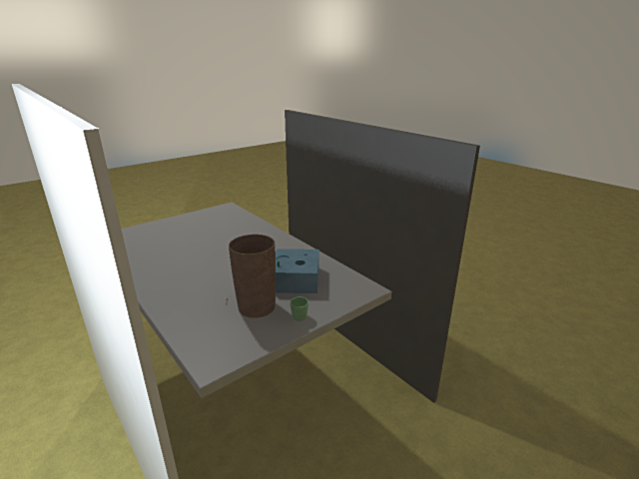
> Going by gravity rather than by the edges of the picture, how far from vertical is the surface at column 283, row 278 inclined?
0 degrees
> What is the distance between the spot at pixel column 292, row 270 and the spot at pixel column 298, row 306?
4.8 in
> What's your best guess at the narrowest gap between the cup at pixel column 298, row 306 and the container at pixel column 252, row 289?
2.0 in
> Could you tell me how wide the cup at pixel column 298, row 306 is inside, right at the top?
1.8 in
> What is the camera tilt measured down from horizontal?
25 degrees
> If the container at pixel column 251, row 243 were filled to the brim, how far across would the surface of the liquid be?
4.5 in
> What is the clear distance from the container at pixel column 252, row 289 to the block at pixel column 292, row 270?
1.0 in
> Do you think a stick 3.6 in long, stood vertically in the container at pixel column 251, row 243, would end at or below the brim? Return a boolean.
True
